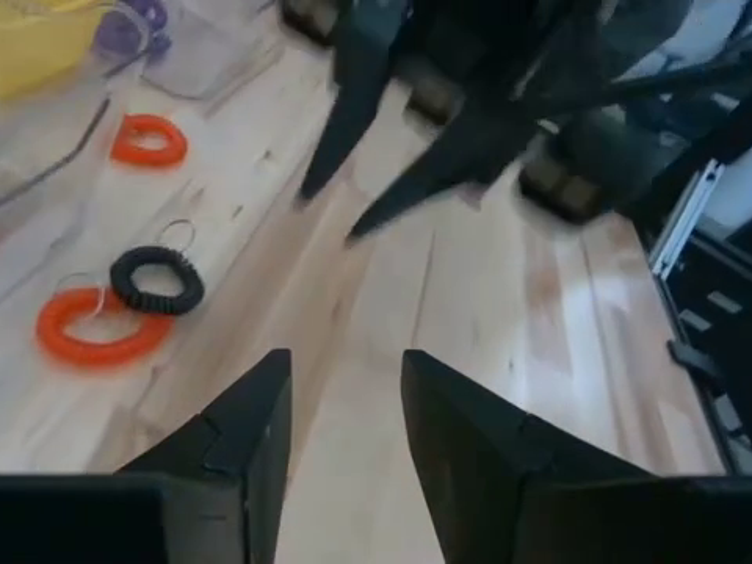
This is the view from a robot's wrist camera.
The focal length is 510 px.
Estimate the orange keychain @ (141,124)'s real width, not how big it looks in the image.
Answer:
4.7 centimeters
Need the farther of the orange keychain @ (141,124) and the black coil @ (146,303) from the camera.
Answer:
The orange keychain, I'd say.
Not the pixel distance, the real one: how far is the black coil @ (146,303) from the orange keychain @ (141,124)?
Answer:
Estimated: 15.7 centimeters.
